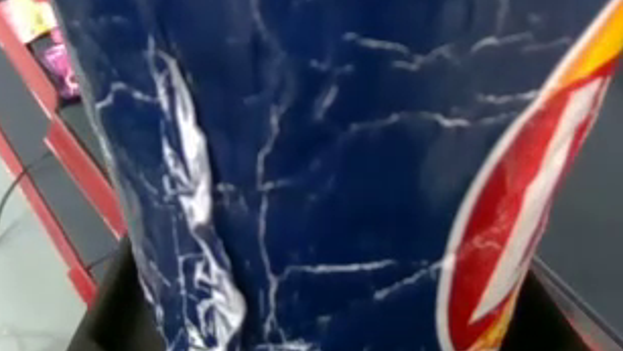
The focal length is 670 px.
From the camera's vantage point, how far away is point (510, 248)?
6.5 centimetres

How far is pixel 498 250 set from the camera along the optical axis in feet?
0.209

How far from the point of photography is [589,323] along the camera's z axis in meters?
0.225

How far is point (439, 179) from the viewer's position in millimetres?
56

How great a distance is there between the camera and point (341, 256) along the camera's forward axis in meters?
0.059

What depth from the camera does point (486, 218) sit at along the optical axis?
0.196ft

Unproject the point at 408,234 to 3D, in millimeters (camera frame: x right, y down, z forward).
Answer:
(8, 5, 58)

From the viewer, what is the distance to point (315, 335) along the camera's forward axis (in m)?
0.065

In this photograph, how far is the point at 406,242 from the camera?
5.9cm

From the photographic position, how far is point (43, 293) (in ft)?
3.500

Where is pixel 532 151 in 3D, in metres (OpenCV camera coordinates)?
(0.018, -0.002, 0.058)

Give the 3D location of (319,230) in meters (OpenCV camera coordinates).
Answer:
(0.001, 0.005, 0.057)
